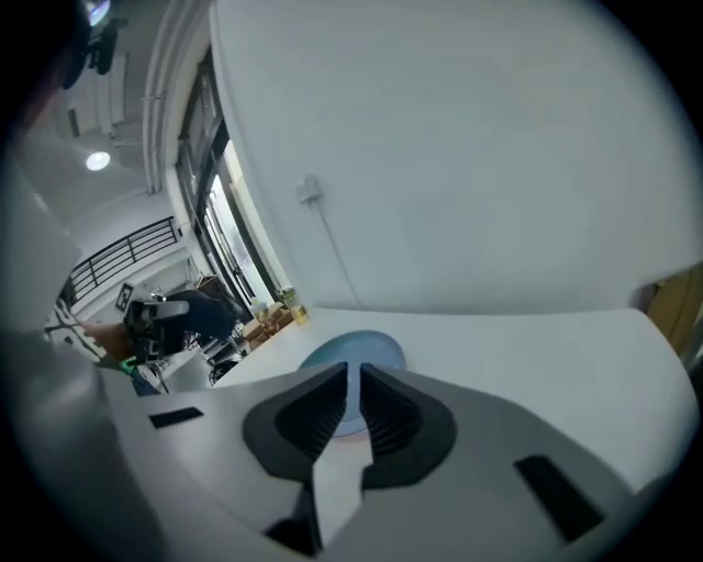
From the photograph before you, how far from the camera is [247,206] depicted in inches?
54.36

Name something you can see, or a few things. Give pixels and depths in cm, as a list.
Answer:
- plate (354, 353): 39.0 cm

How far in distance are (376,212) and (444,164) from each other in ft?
0.764

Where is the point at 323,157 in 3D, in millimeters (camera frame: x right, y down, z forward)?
(-112, -423, 479)

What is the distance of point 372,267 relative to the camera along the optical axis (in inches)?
22.99

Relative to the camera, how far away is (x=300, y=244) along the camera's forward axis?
720 mm

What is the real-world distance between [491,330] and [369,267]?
1.371ft

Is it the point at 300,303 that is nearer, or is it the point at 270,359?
the point at 270,359

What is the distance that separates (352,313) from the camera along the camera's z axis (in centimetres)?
65.2

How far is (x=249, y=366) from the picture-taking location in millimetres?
550

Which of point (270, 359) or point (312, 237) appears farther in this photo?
point (312, 237)

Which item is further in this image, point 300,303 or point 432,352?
point 300,303

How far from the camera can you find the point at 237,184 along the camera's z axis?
1333 mm

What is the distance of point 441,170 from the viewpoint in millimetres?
343

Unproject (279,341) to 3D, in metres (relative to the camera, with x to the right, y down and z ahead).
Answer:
(-0.329, 0.255, 0.653)

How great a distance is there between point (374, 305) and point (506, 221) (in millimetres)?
522

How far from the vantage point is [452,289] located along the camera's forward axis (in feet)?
1.528

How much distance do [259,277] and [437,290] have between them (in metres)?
1.964
